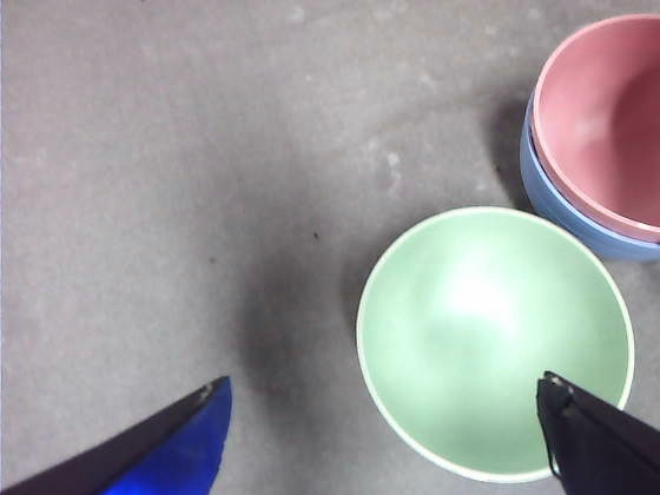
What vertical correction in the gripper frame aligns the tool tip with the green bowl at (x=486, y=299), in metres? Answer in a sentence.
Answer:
Move 0.067 m down.
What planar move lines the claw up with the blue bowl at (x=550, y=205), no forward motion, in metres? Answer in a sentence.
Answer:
That's 0.100 m right and 0.002 m up.
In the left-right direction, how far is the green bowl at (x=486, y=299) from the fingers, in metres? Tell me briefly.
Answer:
For the green bowl at (x=486, y=299): 0.069 m right.
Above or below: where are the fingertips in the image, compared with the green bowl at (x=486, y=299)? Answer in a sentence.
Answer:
In the image, the fingertips are below the green bowl at (x=486, y=299).
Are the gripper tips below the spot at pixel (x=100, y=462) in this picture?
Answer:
No.
